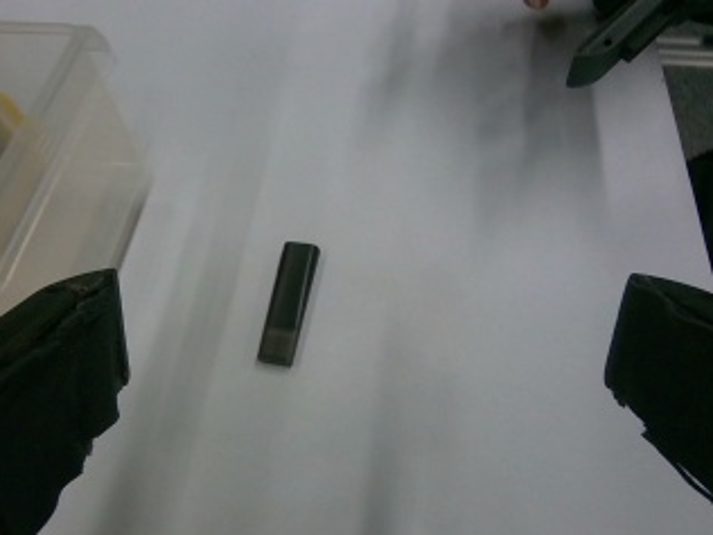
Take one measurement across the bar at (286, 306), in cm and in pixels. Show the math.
True span ≈ 6.1 cm
Opposite edges: (273, 365), (302, 244)
Apparent span = √((302 - 273)² + (365 - 244)²) = 124 px
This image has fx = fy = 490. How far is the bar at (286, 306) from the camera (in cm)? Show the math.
Depth = focal length × true span / apparent span = 490 × 6.1 / 124 = 24.1 cm
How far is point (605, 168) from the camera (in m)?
0.258
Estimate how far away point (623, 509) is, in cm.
18.5
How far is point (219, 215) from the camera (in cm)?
26.9
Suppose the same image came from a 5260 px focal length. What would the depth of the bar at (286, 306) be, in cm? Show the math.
Depth = focal length × true span / apparent span = 5260 × 6.1 / 124 = 258.8 cm
